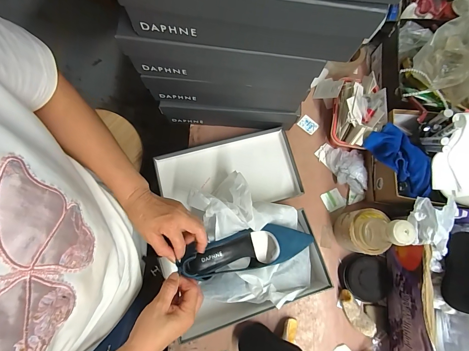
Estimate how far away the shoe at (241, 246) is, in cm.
48.0
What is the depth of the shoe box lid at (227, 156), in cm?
60.9
